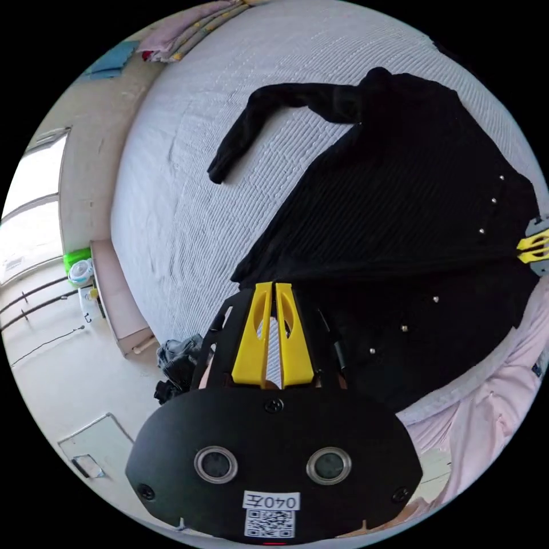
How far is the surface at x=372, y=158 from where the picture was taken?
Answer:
roughly 16.2cm
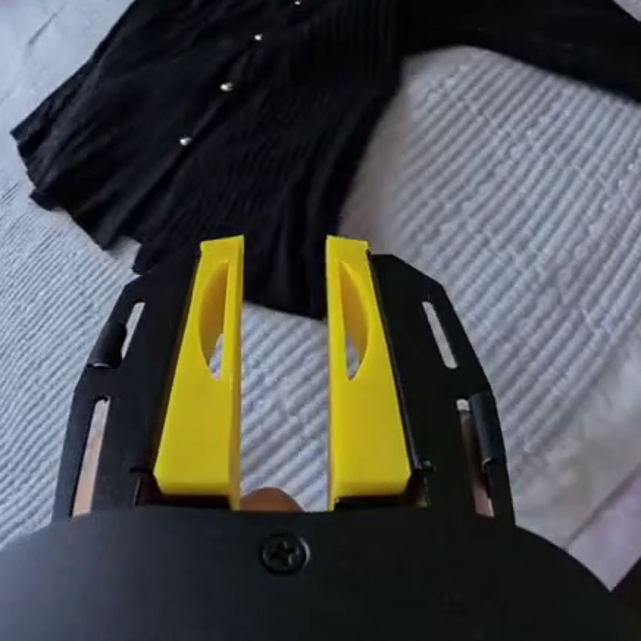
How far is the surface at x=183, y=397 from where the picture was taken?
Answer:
roughly 7.9cm
